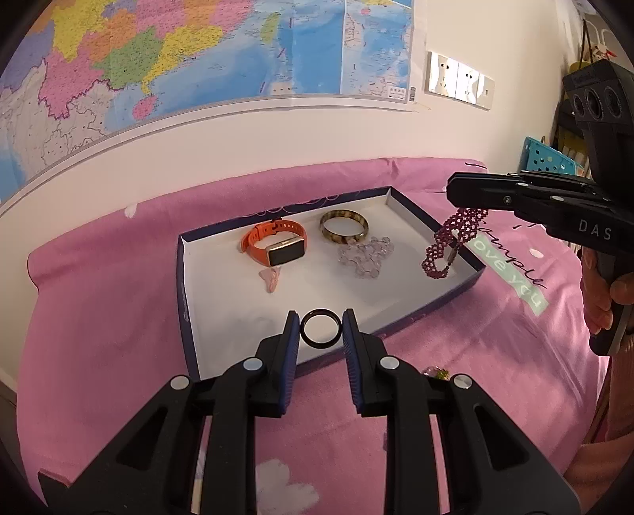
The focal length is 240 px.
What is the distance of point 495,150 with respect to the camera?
0.53 m

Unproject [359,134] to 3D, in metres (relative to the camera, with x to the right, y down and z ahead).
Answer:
(0.068, -0.202, 0.367)

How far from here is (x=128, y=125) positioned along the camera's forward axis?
210mm

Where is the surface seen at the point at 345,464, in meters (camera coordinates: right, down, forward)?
(0.018, 0.144, 0.121)

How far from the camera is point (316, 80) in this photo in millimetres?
282

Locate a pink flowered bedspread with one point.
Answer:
(99, 317)

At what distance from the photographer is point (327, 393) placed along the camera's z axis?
0.16m

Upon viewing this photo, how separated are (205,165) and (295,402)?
1.024ft

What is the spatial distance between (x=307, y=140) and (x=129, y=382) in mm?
379

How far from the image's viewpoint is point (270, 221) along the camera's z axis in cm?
28.7

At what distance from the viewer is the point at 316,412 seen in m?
0.15

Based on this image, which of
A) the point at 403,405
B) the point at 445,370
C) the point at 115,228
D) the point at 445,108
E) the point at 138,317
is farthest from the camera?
the point at 445,108

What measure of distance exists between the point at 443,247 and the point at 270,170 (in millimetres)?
275

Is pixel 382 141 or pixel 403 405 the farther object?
pixel 382 141

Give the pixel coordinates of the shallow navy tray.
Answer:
(183, 301)

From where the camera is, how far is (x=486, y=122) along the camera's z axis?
448 millimetres

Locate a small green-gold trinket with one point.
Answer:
(436, 372)

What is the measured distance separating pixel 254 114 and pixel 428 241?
11.48 inches

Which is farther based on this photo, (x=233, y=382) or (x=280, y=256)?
(x=280, y=256)

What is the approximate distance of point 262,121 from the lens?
29.6 cm
